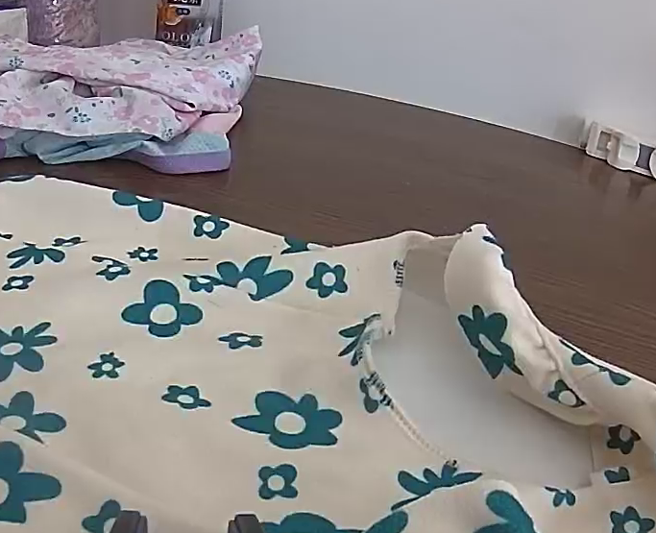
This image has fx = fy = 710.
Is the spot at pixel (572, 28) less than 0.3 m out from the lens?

nope

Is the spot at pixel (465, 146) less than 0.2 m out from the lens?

nope

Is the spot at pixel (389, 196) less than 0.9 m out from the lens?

yep

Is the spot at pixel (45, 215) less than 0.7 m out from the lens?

yep

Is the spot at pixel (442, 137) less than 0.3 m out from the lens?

nope

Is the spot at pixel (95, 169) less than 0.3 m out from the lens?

nope

